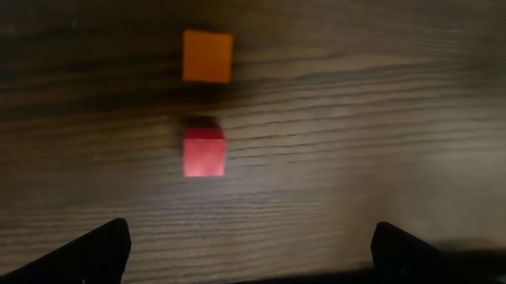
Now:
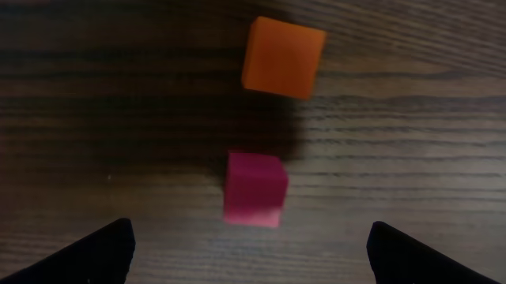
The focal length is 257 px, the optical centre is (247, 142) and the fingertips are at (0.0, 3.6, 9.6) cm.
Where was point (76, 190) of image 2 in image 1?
[72, 171]
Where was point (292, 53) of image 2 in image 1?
[211, 52]
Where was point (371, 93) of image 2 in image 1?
[284, 74]
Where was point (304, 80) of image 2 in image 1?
[223, 70]
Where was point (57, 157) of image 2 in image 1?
[54, 147]
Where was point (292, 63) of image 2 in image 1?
[213, 59]
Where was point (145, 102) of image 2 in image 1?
[116, 98]
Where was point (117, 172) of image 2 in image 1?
[102, 153]
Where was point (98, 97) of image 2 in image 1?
[80, 98]
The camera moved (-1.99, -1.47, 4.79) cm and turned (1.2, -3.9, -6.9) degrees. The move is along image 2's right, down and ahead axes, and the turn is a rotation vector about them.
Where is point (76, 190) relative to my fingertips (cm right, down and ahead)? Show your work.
Same point in image 1: (72, 171)
Lens distortion: small
Without the rotation = (72, 171) rotated by (-1.2, 3.9, 6.9) degrees = (94, 156)
Shift in y = 156 - 190 = -34 px
Pixels from centre = 156 - 142 = 14 px
Depth = (focal length · move down - pixels from centre · move ahead) / shift = (257 · (-1.47) - 14 · 4.79) / (-34) = (-377.79 - 67.06) / (-34) = -444.85 / (-34) = 13.1 cm
Right of the camera = (x - centre x) · depth / focal length = (76 - 247) · 13.1 / 257 = -8.7 cm
Down from the camera = (y - centre y) · depth / focal length = (190 - 142) · 13.1 / 257 = 2.4 cm
From the fingertips = (right, down, depth) - fingertips = (-8.7, 2.4, 13.1) - (0.0, 3.6, 9.6) = (-8.7, -1.2, 3.5) cm
If I closed now, would that point be between the fingertips? no
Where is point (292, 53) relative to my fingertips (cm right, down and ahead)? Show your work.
Same point in image 1: (211, 52)
Lens distortion: small
Without the rotation = (211, 52) rotated by (-1.2, 3.9, 6.9) degrees = (239, 56)
Shift in x = 239 - 292 = -53 px
Pixels from centre = 239 - 247 = -8 px
Depth = (focal length · move right - pixels from centre · move ahead) / shift = (257 · (-1.99) - (-8) · 4.79) / (-53) = (-511.43 - (-38.32)) / (-53) = -473.11 / (-53) = 8.9 cm
Right of the camera = (x - centre x) · depth / focal length = (292 - 247) · 8.9 / 257 = 1.6 cm
Down from the camera = (y - centre y) · depth / focal length = (53 - 142) · 8.9 / 257 = -3.1 cm
From the fingertips = (right, down, depth) - fingertips = (1.6, -3.1, 8.9) - (0.0, 3.6, 9.6) = (1.6, -6.7, -0.7) cm
If I closed now, would that point be between the fingertips? no
